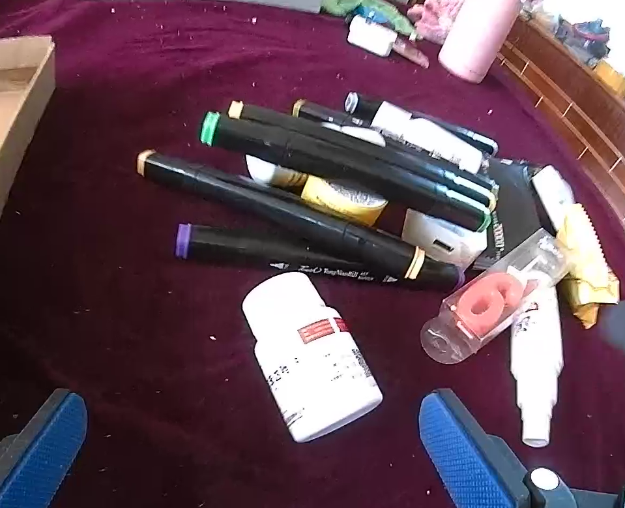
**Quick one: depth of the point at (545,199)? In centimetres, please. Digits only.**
25.0

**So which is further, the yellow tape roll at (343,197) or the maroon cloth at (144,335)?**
yellow tape roll

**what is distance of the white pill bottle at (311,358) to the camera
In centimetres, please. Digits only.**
12.4

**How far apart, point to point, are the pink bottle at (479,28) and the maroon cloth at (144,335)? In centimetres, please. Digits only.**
47.8

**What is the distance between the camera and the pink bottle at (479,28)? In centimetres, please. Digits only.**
39.4

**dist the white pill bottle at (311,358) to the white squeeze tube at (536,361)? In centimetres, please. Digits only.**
12.3

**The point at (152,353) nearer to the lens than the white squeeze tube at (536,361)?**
yep

